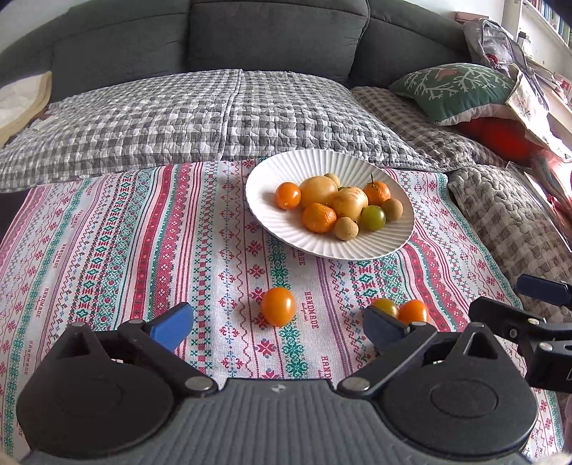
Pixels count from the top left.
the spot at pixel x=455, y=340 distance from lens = 7.5 cm
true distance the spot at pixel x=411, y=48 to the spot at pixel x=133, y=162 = 97.4 cm
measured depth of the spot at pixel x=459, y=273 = 29.4 cm
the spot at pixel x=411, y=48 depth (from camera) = 67.9 cm
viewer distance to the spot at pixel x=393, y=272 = 28.7 cm
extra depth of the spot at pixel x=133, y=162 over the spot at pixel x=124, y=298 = 13.8 cm
